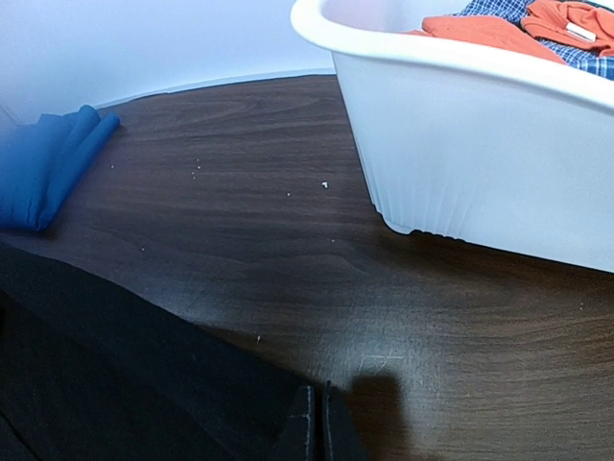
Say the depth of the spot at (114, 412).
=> 165 millimetres
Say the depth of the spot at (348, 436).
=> 64 millimetres
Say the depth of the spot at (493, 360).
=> 182 millimetres
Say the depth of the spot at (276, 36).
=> 347 millimetres
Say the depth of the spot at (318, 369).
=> 204 millimetres
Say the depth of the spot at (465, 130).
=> 115 millimetres
